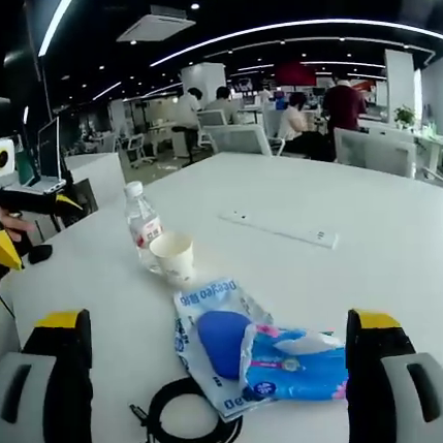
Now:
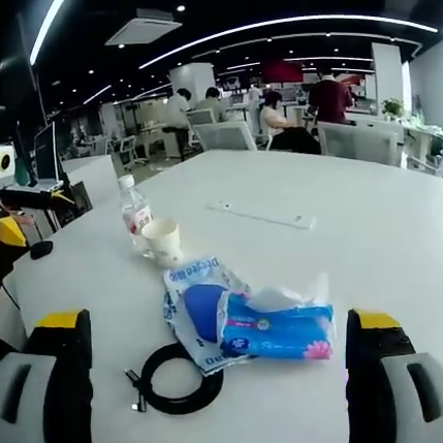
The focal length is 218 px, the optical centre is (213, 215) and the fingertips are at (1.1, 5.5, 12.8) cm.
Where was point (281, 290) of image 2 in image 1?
[316, 334]
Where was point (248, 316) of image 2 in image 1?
[274, 356]
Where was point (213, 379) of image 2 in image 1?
[230, 421]
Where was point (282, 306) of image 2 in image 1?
[314, 349]
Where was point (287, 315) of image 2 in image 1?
[317, 355]
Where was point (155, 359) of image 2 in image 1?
[164, 395]
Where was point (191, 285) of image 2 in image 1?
[205, 311]
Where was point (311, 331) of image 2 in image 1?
[340, 372]
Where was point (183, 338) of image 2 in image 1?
[197, 374]
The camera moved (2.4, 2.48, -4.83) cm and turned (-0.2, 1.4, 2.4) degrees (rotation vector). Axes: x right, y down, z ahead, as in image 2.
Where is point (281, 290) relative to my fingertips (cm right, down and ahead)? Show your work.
In image 1: (316, 334)
Lens distortion: too large to triangulate
Depth by eye ~ 19.7 cm
Right of the camera ~ 6.6 cm
Down from the camera ~ 7.3 cm
Offset = (right, down, depth) - fingertips = (6.6, 7.3, 19.7) - (1.1, 5.5, 12.8) = (5.5, 1.8, 6.9) cm
Between the fingers? no
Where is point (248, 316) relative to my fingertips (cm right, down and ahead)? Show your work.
In image 1: (274, 356)
Lens distortion: too large to triangulate
Depth by eye ~ 23.7 cm
Right of the camera ~ 4.1 cm
Down from the camera ~ 11.9 cm
Offset = (right, down, depth) - fingertips = (4.1, 11.9, 23.7) - (1.1, 5.5, 12.8) = (3.0, 6.4, 10.9) cm
Between the fingers? no
